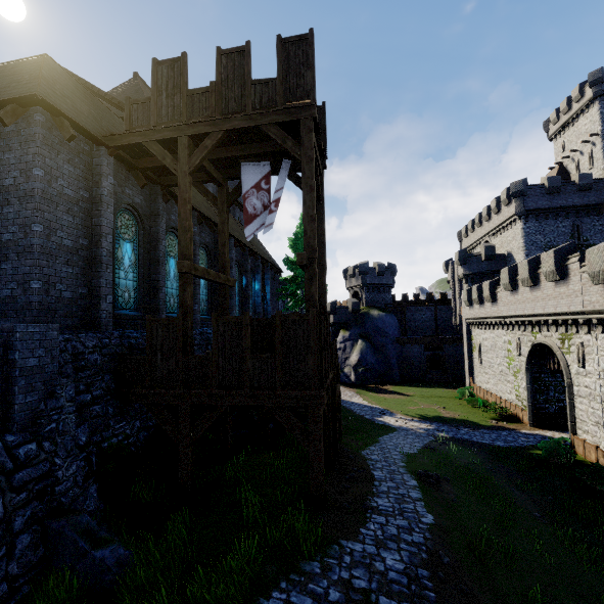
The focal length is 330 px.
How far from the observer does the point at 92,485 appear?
7966 millimetres

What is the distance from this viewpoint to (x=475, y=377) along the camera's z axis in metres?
36.6

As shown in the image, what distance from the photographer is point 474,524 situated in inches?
395

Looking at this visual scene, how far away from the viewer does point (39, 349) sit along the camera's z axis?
7.17m

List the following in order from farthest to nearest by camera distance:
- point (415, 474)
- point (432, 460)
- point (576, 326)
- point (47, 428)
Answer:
point (576, 326) > point (432, 460) > point (415, 474) > point (47, 428)

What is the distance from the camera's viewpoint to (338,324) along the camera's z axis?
5074 cm

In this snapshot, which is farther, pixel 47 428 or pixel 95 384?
pixel 95 384

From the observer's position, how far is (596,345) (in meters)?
18.1

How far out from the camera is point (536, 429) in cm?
2425

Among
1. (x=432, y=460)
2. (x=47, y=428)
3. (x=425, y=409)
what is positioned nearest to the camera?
(x=47, y=428)

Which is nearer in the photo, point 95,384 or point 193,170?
point 95,384

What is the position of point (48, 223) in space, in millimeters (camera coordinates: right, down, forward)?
(-6897, -2134, 8732)

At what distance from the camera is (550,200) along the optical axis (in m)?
37.1

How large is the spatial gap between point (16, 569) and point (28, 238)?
7335 mm

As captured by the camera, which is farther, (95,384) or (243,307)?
(243,307)

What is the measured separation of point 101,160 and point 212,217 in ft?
27.3

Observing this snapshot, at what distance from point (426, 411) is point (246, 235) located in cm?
2521

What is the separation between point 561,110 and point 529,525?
191ft

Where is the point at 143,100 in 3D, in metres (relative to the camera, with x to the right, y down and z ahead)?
(-4.98, -6.30, 10.21)

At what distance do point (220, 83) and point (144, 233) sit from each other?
20.0 feet

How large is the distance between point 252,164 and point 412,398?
30860 mm

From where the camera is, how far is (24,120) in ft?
28.5

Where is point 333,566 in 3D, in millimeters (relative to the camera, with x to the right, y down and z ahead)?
(613, 5247, 6424)
